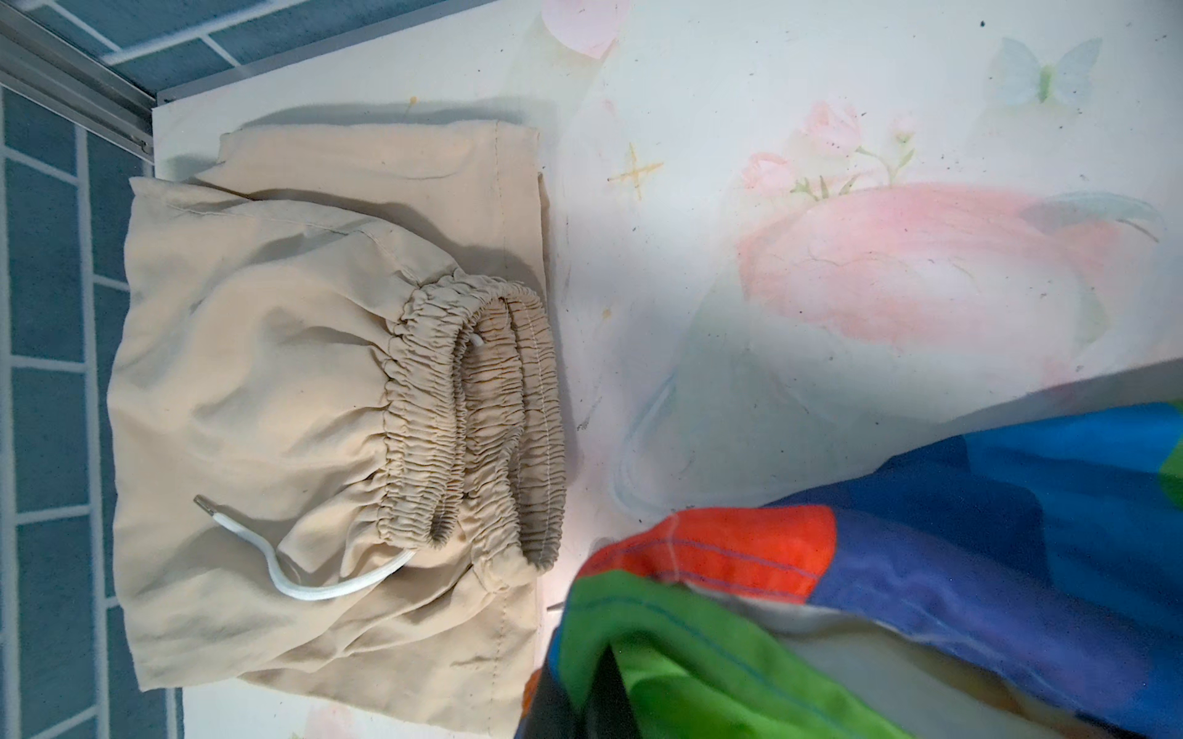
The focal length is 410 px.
object width the beige shorts (cm) = 26.7
the beige shorts distance from viewpoint (cm) = 20.4
